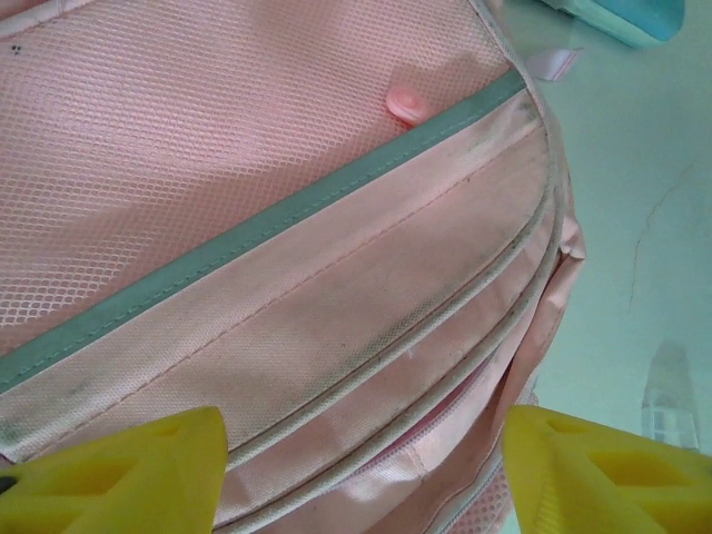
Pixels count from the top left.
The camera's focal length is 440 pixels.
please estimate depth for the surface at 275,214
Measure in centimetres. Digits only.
13.9

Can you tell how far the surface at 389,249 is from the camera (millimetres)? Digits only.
151

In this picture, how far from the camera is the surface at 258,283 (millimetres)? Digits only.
133

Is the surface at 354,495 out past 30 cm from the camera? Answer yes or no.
No.

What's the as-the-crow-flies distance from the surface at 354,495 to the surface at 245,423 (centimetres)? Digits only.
5.4

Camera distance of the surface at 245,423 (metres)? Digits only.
0.130

